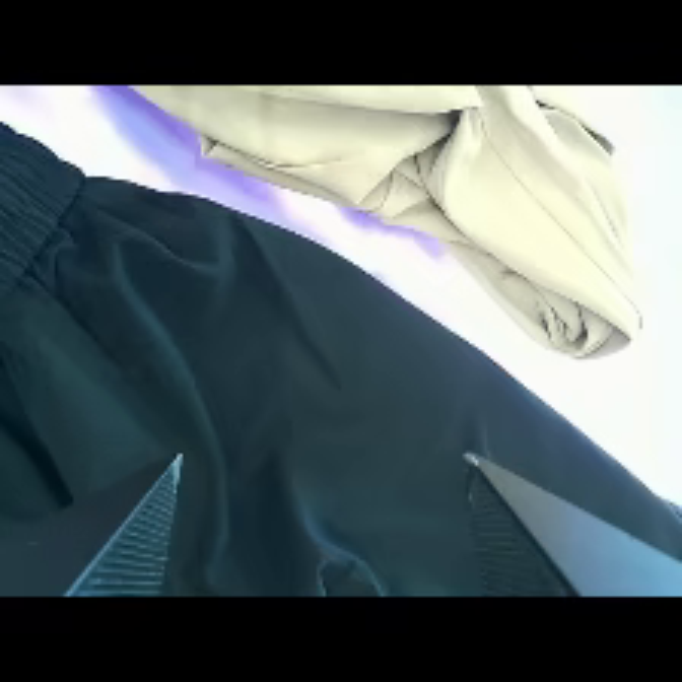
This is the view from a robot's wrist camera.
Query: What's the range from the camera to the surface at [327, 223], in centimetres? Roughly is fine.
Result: 45 cm
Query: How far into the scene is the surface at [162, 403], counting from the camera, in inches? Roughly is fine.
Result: 14 in
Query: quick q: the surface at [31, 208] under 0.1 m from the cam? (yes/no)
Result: No
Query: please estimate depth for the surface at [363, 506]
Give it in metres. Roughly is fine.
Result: 0.41 m
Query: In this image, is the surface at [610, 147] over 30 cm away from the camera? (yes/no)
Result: Yes
